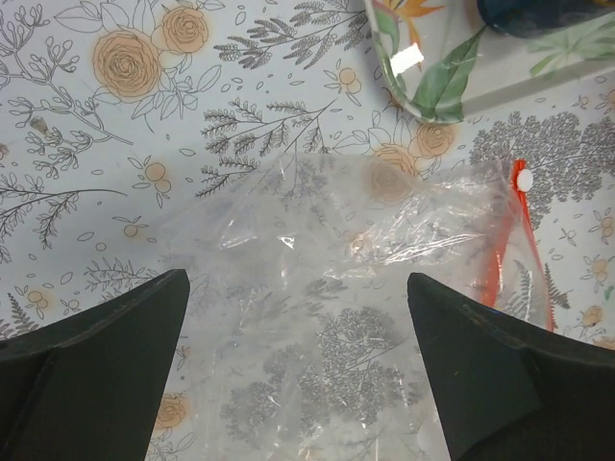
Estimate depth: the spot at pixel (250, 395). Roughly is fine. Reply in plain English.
The spot at pixel (250, 395) sits about 11 in away.
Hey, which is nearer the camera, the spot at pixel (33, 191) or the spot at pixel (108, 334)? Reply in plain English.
Should be the spot at pixel (108, 334).
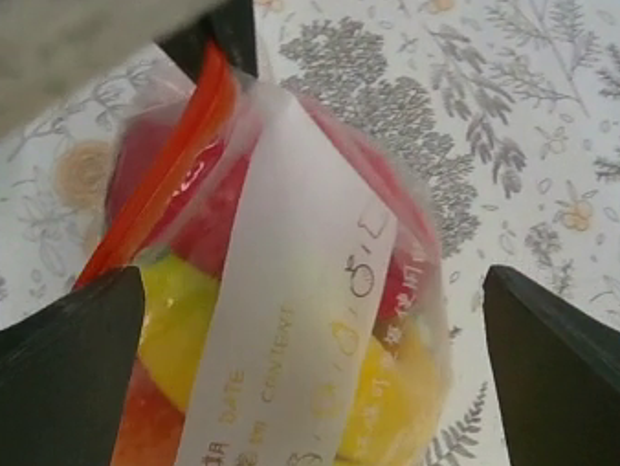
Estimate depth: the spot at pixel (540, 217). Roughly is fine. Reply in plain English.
The spot at pixel (540, 217) sits about 15 in away.
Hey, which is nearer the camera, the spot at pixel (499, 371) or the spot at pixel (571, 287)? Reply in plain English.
Should be the spot at pixel (499, 371).
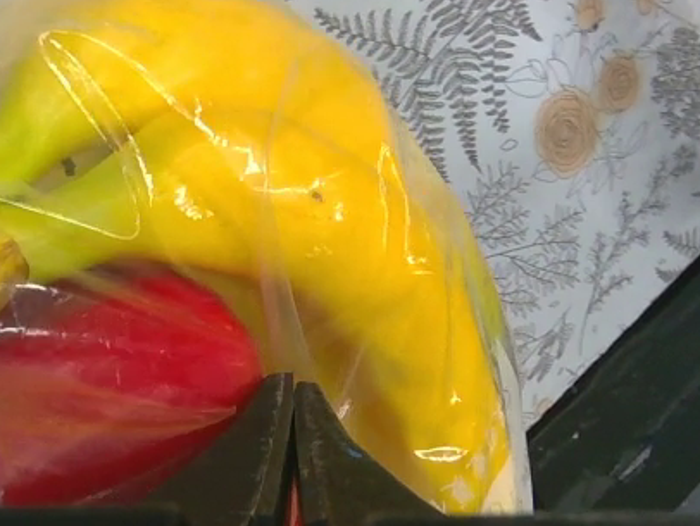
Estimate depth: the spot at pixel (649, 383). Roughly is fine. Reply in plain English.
The spot at pixel (649, 383) sits about 15 in away.
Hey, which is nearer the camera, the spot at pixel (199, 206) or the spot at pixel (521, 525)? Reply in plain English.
Should be the spot at pixel (521, 525).
